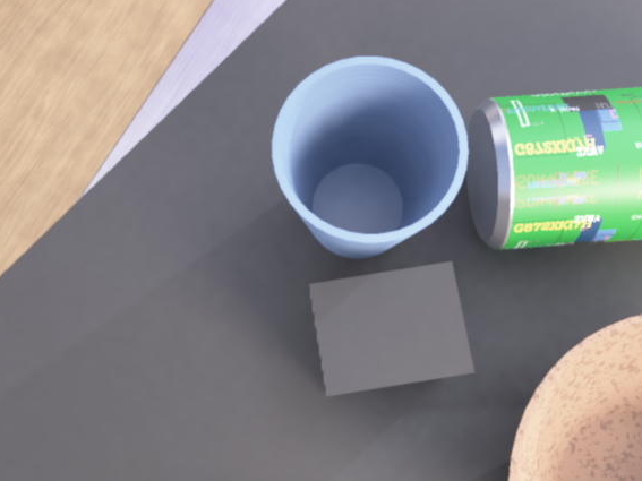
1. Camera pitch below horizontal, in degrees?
79°
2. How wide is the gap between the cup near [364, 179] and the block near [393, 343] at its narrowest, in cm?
1.0 centimeters
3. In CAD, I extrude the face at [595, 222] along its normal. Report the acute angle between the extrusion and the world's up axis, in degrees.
58°
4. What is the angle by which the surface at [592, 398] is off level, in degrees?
58°
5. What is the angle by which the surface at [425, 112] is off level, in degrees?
83°
